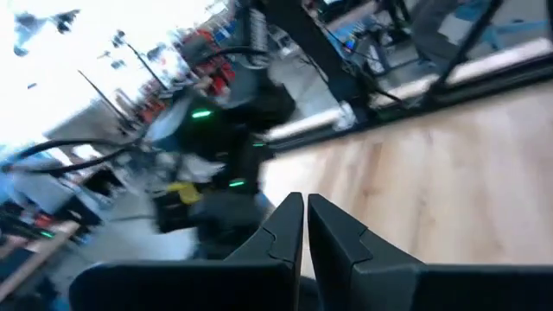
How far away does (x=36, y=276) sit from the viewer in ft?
8.782

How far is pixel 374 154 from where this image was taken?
0.612m

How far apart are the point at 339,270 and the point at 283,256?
0.054 ft

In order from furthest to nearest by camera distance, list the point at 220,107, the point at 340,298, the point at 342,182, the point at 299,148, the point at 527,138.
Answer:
1. the point at 299,148
2. the point at 342,182
3. the point at 527,138
4. the point at 220,107
5. the point at 340,298

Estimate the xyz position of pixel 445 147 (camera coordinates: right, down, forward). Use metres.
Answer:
(0.305, -0.020, 0.507)

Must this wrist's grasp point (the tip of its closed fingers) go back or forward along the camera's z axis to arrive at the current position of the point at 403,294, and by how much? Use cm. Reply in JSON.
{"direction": "back", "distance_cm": 6.9}

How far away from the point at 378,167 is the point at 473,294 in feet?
1.849

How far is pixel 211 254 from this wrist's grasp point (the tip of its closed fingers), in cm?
17.3

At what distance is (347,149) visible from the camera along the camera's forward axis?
0.685m

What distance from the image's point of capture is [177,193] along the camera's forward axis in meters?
0.274

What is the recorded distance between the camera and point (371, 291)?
0.166 ft

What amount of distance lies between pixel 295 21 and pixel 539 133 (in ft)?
1.401

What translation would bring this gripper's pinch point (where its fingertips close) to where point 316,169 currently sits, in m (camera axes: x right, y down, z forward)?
(0.084, 0.009, 0.581)

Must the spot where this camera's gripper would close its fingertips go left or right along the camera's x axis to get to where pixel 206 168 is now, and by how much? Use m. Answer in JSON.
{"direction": "left", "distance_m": 0.085}

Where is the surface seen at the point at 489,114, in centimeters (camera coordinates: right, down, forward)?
(38.8, -8.1, 50.9)

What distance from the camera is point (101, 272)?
33 millimetres

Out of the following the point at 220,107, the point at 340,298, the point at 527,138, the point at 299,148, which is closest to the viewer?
the point at 340,298

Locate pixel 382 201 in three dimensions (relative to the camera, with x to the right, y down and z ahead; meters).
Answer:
(0.182, 0.076, 0.490)

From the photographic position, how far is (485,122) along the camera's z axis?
500 millimetres

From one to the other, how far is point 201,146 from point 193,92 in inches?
2.24

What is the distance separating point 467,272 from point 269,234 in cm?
4.6

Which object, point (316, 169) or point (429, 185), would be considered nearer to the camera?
point (429, 185)

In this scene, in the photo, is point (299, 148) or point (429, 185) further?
point (299, 148)

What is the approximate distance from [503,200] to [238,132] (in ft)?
1.186

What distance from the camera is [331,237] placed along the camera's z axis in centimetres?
7.2

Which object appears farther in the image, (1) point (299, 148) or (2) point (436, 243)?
(1) point (299, 148)

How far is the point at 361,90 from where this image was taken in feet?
2.051
